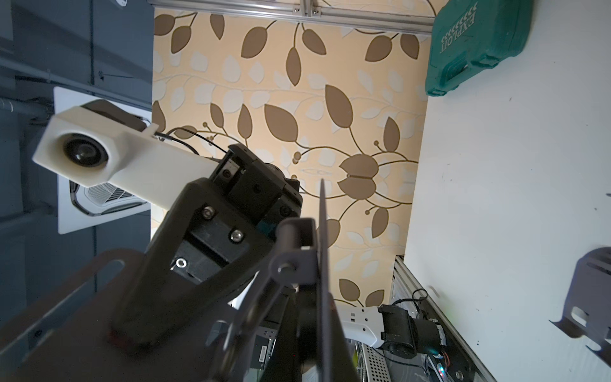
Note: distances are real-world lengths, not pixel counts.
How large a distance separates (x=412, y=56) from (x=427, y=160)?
13.17 inches

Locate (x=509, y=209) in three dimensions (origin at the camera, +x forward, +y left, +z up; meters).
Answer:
(0.355, -0.331, -0.035)

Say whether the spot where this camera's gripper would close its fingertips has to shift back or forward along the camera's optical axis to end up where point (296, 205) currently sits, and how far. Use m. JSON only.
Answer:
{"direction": "forward", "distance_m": 0.081}

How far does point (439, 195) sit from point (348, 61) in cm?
50.1

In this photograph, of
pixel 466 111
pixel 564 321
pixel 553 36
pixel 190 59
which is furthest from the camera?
pixel 190 59

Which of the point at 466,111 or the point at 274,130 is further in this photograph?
the point at 274,130

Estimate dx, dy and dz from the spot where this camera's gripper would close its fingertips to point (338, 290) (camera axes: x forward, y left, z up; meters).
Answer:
(0.733, -0.108, -0.322)

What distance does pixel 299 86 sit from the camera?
0.751 m

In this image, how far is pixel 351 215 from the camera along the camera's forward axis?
2.583 ft

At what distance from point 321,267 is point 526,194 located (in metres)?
0.409

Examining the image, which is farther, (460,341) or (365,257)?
(365,257)

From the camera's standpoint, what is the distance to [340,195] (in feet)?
2.564

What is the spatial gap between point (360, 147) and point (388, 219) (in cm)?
26.2

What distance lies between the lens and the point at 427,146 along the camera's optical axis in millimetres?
669

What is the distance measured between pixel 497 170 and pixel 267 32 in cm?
76.2

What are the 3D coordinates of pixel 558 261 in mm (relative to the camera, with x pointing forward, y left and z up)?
(277, -322, -90)

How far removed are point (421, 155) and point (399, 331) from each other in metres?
0.492

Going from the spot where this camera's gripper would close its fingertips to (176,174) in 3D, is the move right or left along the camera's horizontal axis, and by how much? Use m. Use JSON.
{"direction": "left", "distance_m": 0.104}

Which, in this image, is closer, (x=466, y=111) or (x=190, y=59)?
(x=466, y=111)

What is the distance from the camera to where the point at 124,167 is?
15.1cm

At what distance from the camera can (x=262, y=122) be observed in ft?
2.539

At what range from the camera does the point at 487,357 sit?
1.234 feet

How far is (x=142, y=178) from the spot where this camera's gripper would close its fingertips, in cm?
15.0

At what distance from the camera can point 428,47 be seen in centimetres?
70.6

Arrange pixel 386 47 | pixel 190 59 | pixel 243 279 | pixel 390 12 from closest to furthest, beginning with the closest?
1. pixel 243 279
2. pixel 390 12
3. pixel 386 47
4. pixel 190 59

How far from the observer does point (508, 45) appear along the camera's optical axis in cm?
35.1

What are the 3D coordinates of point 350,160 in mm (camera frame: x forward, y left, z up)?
(766, -143, 90)
